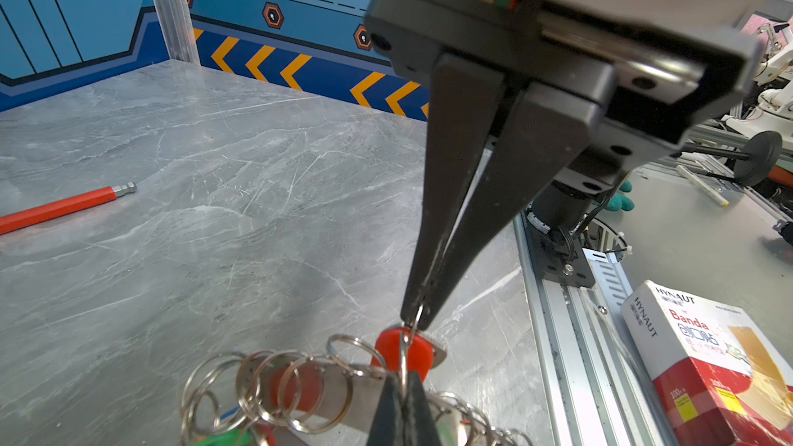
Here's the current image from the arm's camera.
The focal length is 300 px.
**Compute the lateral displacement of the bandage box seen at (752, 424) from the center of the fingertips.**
To line the gripper up with the bandage box, it needs to move 9.7 inches to the right.

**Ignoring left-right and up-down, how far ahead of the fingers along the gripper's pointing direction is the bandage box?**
The approach-axis offset between the TCP and the bandage box is 2.5 inches.

